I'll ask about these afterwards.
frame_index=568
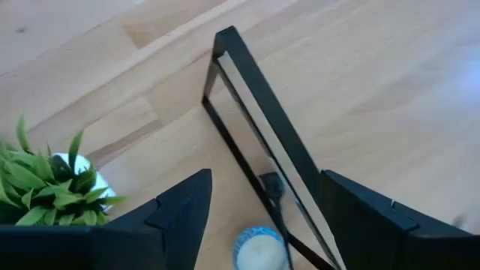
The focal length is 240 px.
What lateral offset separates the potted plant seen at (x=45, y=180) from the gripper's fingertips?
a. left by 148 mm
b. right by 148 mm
a
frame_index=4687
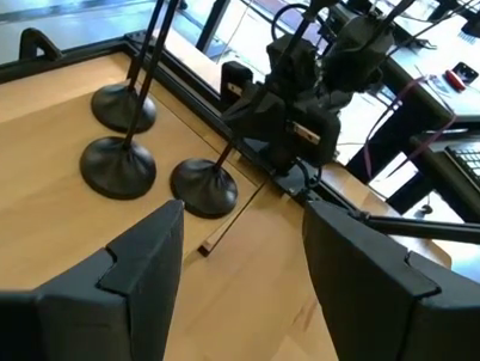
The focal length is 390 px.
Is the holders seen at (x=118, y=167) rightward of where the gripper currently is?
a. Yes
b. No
b
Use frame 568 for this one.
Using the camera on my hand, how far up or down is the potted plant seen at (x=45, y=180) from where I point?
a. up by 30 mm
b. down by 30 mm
b
